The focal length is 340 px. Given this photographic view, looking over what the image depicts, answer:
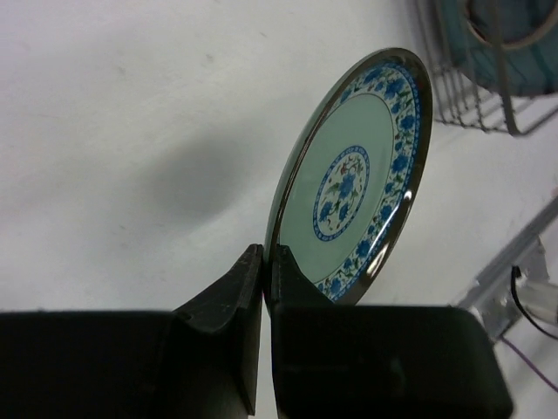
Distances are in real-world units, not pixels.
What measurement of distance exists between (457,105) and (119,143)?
1.397 feet

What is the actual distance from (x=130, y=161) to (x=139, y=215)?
1.76 inches

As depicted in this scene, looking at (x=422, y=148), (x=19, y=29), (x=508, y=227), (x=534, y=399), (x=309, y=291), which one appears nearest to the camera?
(x=309, y=291)

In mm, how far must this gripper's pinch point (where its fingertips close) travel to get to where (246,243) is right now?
193

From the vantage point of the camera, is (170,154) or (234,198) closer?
(170,154)

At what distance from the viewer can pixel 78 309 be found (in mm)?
274

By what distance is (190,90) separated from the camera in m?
0.29

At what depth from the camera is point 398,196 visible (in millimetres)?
224

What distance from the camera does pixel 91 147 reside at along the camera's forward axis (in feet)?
0.86

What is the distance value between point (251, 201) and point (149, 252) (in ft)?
0.34

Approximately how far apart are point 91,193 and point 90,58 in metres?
0.10

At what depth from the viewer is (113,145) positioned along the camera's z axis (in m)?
0.27

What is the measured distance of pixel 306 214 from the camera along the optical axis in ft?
0.54

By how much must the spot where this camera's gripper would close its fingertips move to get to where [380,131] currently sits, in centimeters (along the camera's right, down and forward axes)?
(6.0, -6.1, 3.6)

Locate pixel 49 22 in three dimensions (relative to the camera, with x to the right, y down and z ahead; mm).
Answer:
(-165, -136, 240)

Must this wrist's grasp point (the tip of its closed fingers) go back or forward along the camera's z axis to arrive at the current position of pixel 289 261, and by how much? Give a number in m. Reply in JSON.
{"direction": "back", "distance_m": 0.030}

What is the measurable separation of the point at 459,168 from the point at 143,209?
42.6 centimetres

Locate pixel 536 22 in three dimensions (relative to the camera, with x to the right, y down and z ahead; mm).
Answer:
(234, -175, 309)

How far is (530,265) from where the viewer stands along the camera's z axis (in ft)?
1.97

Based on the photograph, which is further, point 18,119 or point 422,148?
point 18,119

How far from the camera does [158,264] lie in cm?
30.1

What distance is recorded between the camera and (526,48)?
0.33m

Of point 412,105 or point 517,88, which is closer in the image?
point 412,105

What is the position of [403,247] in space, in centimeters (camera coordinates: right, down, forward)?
(16.2, 4.4, 45.2)

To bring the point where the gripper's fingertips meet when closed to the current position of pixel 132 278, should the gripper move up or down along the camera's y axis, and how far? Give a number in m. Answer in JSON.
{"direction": "down", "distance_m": 0.039}

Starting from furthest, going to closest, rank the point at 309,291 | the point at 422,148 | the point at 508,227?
the point at 508,227 → the point at 422,148 → the point at 309,291

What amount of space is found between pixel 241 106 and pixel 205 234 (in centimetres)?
12.4
